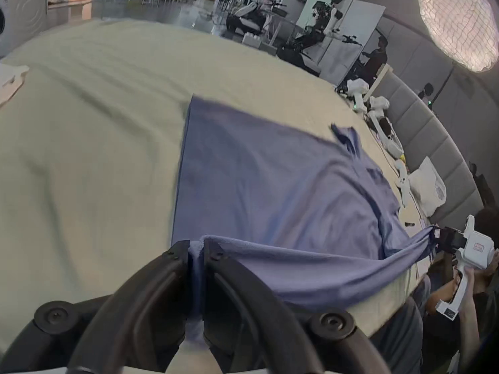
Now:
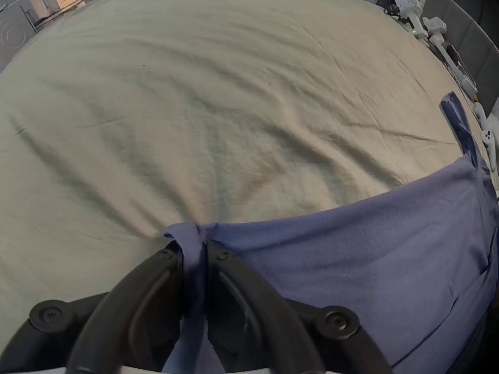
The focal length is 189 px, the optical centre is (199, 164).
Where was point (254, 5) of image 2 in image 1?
[231, 76]
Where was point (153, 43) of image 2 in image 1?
[172, 84]
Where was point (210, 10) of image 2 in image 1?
[205, 73]
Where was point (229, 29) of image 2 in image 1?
[213, 89]
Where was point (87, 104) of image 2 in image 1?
[138, 102]
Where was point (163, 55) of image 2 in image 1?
[178, 93]
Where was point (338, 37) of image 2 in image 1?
[273, 105]
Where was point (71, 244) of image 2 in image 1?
[130, 156]
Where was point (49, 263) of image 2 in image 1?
[111, 164]
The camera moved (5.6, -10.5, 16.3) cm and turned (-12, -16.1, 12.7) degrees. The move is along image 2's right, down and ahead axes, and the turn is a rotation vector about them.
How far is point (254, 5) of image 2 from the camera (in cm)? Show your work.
Match in image 1: (231, 76)
Lens distortion: too large to triangulate
Estimated depth ≈ 24.3 cm
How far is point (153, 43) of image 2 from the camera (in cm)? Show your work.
Match in image 1: (172, 84)
Lens distortion: too large to triangulate
Estimated depth ≈ 19.4 cm
